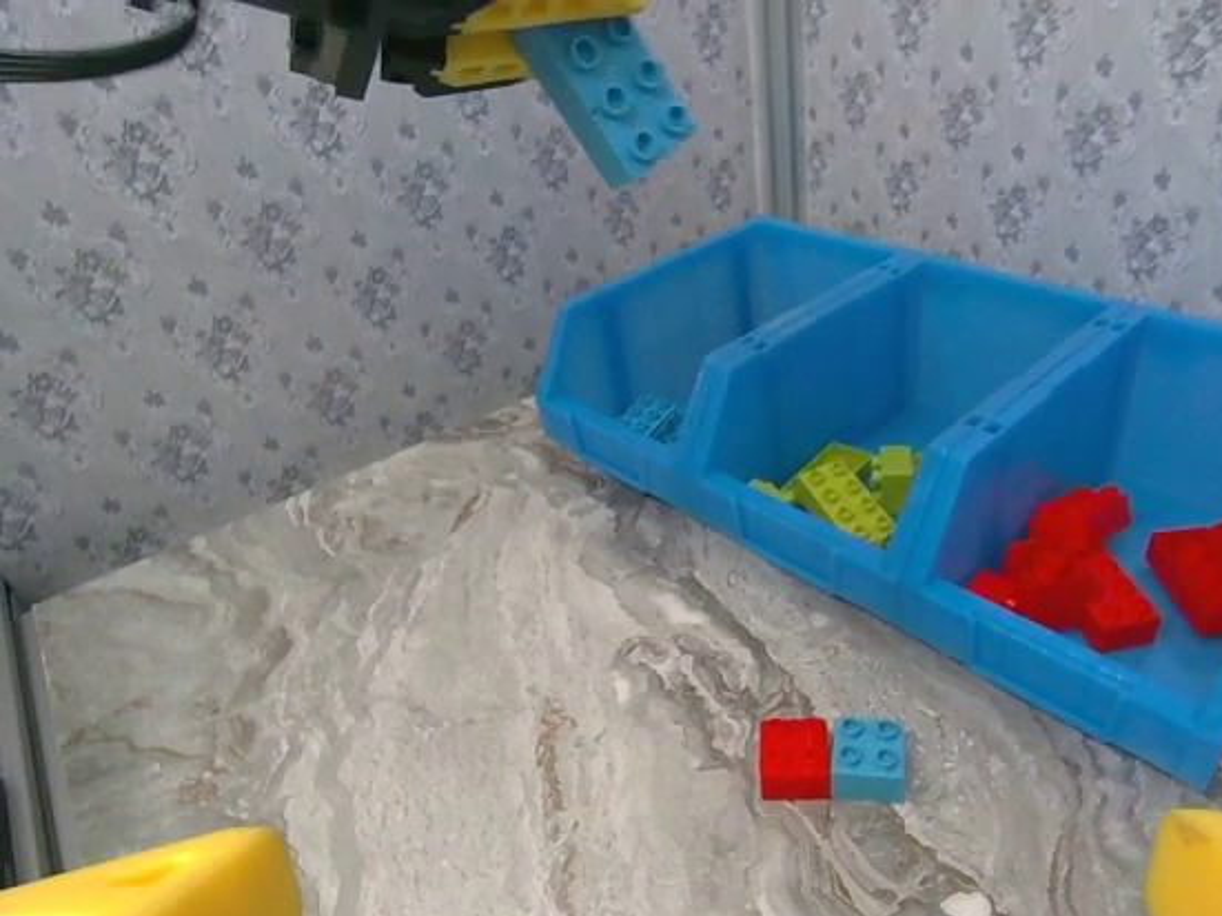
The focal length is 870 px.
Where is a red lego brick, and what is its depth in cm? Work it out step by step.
Position in the image: (795, 748)
Edges: (795, 719), (795, 799)
Size in pixels = 799 − 719 = 80 px
Actual size ≈ 3.6 cm
Distance from the camera = focal length × actual size ÷ size in pixels = 870 × 3.6 ÷ 80 = 39.1 cm
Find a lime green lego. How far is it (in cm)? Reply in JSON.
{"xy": [830, 489], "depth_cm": 52.3}
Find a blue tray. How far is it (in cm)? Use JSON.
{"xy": [790, 338], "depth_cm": 52.1}
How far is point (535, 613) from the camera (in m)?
0.512
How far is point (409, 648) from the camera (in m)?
0.497
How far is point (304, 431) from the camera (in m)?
0.690
